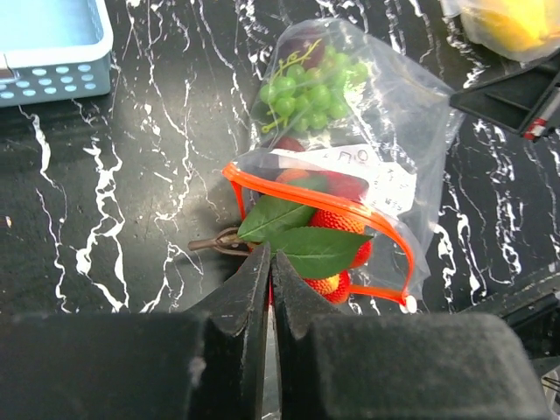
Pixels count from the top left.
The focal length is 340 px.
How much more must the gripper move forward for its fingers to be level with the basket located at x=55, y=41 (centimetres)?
22.2 cm forward.
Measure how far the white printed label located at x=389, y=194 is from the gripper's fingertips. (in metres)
That's about 0.147 m.
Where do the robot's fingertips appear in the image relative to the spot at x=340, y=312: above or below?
In the image, the robot's fingertips are above the spot at x=340, y=312.
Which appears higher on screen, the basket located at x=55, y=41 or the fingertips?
In the 2D image, the basket located at x=55, y=41 appears higher than the fingertips.
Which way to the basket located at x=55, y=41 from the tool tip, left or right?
Going by the photo, left.
